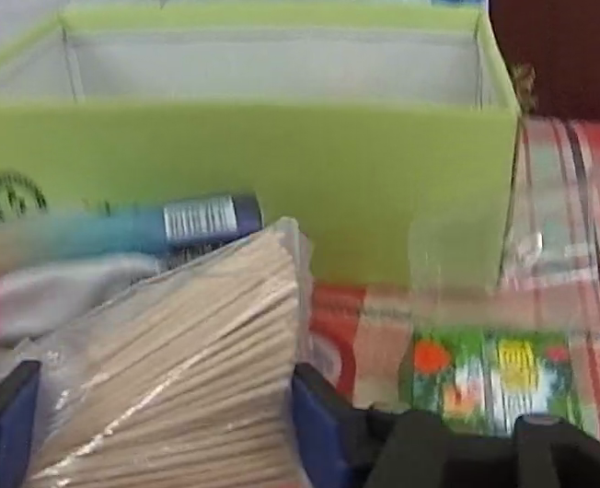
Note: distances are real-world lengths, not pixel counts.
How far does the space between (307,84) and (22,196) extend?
0.189 metres

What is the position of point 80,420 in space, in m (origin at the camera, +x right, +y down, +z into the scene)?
(-0.040, 0.033, 0.120)

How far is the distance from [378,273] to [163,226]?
3.82 inches

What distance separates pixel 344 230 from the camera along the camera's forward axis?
0.291 meters

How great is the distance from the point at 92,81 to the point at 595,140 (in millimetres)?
340

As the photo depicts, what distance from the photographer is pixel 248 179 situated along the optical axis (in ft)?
0.931

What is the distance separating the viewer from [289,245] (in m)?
0.146

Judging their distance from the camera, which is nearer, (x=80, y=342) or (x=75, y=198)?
(x=80, y=342)

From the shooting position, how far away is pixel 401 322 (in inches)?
11.33

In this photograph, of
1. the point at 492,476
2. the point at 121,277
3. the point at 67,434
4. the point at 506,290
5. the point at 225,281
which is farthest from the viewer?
the point at 506,290

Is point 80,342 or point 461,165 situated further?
point 461,165

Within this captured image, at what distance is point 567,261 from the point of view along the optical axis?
1.050ft

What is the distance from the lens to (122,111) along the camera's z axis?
276 millimetres

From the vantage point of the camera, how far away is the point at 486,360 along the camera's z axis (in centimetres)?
23.9

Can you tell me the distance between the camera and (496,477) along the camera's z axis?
0.089 meters

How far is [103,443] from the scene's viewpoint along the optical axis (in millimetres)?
118

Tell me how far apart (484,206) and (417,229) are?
30 millimetres

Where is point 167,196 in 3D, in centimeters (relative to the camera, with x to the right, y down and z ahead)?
(-5.8, -2.1, 29.7)

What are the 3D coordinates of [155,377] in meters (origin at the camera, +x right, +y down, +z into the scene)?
(-0.027, 0.026, 0.127)

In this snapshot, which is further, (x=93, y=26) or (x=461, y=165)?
(x=93, y=26)

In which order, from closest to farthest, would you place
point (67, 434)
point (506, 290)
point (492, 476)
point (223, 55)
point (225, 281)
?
1. point (492, 476)
2. point (67, 434)
3. point (225, 281)
4. point (506, 290)
5. point (223, 55)

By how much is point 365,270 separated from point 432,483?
223 mm

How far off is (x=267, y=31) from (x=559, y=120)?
222 millimetres
